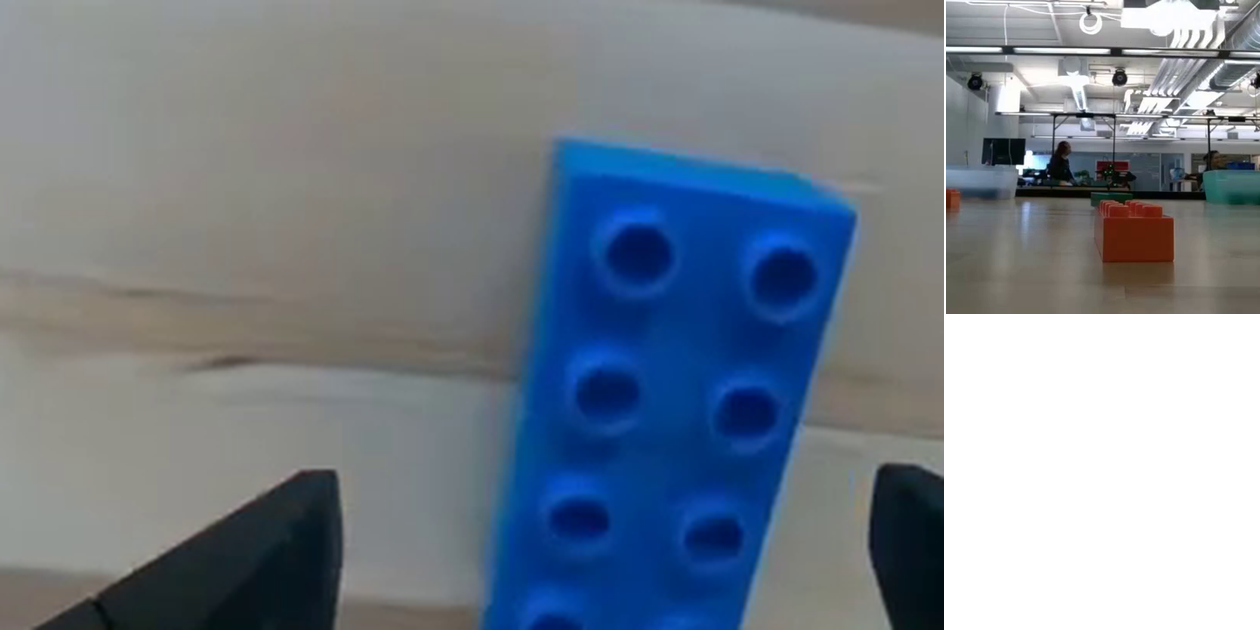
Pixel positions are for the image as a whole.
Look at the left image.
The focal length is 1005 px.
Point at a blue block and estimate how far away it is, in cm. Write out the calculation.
Pixel: (673, 408)
Edges: (519, 399), (793, 443)
Span in the image = sqrt((793 - 519)^2 + (443 - 399)^2) = 278 px
Physical span: about 3.6 cm
Depth = focal length * physical span / span in the image = 1005 * 3.6 / 278 = 13.0 cm
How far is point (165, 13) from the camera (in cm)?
12.1
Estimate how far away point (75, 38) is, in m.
0.121
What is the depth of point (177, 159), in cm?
12.7
